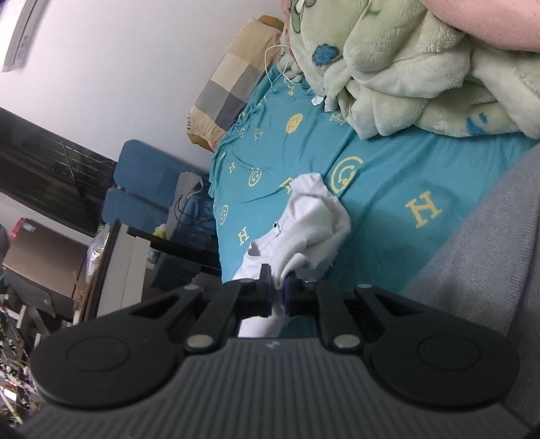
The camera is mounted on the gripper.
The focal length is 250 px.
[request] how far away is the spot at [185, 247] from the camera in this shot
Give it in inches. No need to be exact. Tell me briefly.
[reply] Depth: 46 inches.
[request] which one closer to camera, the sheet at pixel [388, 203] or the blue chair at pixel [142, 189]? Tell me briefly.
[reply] The sheet is nearer the lens.
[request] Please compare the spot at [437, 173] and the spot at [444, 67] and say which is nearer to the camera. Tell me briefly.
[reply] The spot at [444, 67], by the look of it.
